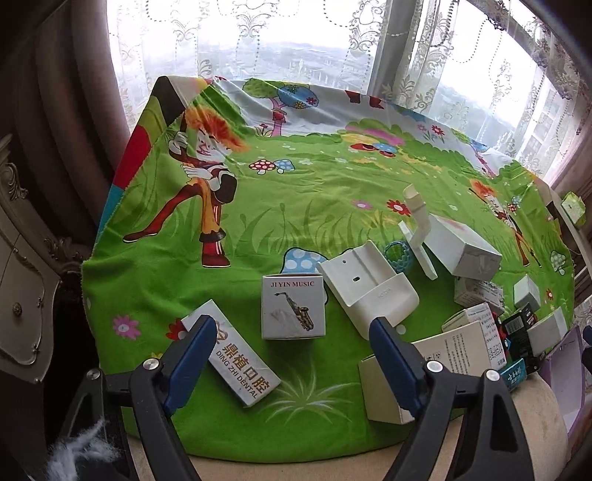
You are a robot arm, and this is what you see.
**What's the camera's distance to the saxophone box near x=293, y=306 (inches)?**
5.5in

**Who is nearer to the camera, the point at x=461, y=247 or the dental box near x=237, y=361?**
the dental box near x=237, y=361

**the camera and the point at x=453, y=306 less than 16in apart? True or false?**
true

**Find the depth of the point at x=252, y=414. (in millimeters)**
131mm

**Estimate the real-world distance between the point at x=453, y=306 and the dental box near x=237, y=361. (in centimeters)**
22.1cm

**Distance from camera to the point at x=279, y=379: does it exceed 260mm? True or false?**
false

